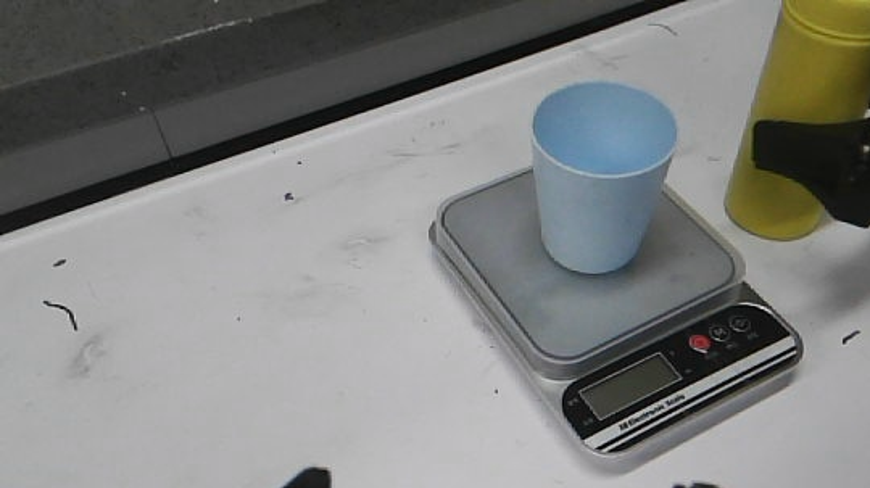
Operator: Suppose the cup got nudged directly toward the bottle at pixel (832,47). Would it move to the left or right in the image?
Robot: right
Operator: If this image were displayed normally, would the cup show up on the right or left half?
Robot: right
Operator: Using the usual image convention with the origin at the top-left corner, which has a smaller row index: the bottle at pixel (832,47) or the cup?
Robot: the bottle
